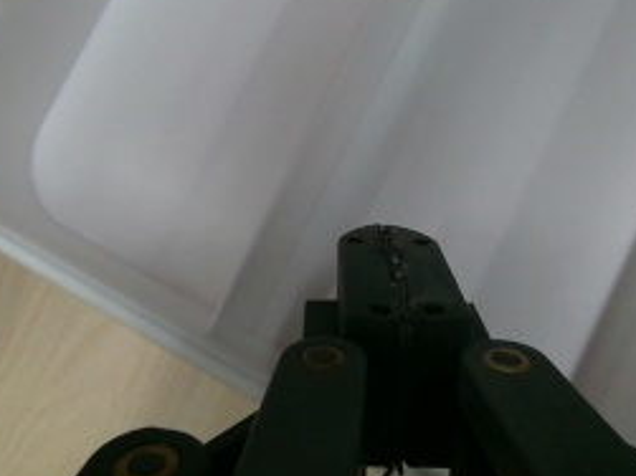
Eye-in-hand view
Depth to the white tray at (x=219, y=107), please. In centimeters, please. A rough figure will do. Say it as you would aloud. fourteen centimetres
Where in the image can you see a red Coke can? not found
